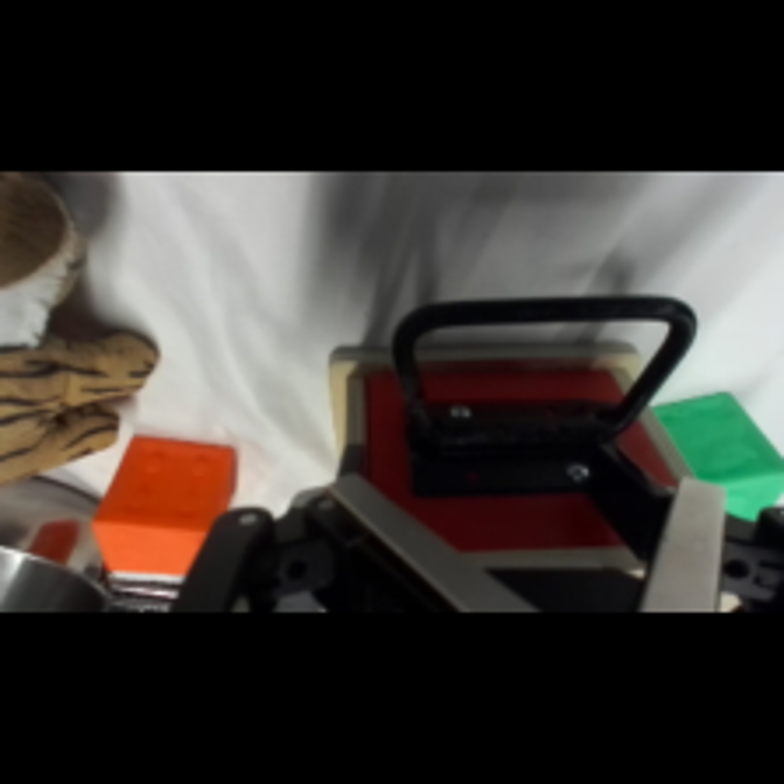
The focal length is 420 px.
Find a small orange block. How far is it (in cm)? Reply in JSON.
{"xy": [166, 498], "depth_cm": 21.7}
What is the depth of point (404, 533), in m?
0.091
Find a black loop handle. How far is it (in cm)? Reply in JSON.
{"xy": [680, 320], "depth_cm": 13.6}
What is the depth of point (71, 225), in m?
0.116
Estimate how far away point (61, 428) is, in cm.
17.2
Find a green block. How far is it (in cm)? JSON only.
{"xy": [719, 442], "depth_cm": 21.8}
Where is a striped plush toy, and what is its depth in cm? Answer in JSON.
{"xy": [54, 386], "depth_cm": 15.3}
